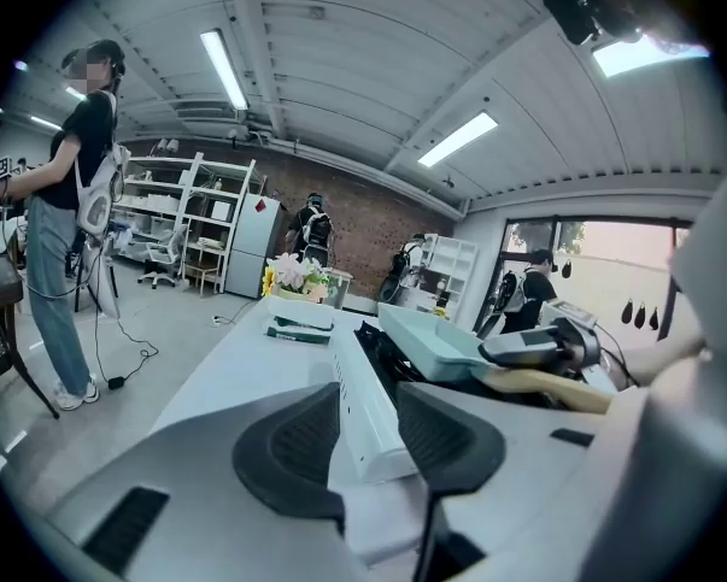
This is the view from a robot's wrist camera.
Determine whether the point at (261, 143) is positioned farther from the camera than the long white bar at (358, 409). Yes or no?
Yes

